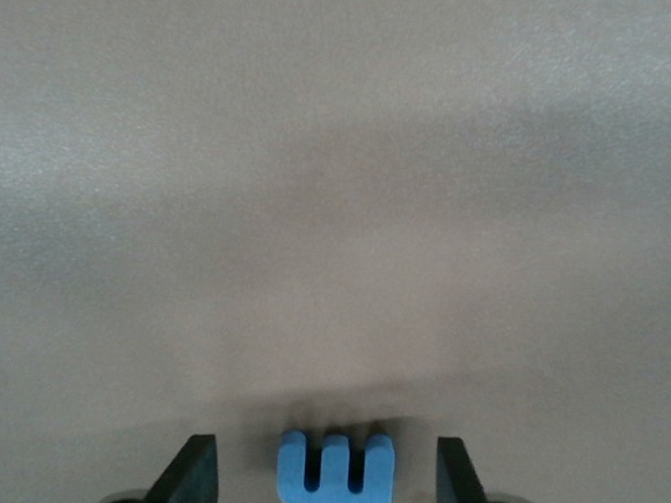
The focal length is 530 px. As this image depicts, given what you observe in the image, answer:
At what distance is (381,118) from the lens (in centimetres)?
14.6

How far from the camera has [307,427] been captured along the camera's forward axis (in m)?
0.162

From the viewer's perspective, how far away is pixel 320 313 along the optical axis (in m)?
0.156

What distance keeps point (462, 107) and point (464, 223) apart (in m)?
0.032

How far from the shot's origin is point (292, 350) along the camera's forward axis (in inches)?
6.20

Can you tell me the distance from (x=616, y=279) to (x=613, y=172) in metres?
0.032

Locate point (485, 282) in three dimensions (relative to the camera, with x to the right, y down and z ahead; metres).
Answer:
(0.045, 0.009, 0.154)

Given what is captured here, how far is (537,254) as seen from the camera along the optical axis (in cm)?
15.2

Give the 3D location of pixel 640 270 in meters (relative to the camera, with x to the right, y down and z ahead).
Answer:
(0.092, 0.006, 0.153)

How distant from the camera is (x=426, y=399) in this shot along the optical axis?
0.525 feet

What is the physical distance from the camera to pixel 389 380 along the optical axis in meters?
0.159

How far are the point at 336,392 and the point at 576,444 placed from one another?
8.0cm

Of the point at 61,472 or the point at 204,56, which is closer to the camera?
the point at 204,56

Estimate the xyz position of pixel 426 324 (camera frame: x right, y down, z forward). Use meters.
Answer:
(0.027, 0.022, 0.156)

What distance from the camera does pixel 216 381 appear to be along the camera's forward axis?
0.159m

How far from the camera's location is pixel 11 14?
0.466 feet

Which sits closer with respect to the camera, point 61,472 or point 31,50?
point 31,50

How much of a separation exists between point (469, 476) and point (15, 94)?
0.510 ft

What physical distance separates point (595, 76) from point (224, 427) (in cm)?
14.9

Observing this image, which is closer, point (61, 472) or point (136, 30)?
point (136, 30)

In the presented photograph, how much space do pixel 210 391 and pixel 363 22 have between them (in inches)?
4.50
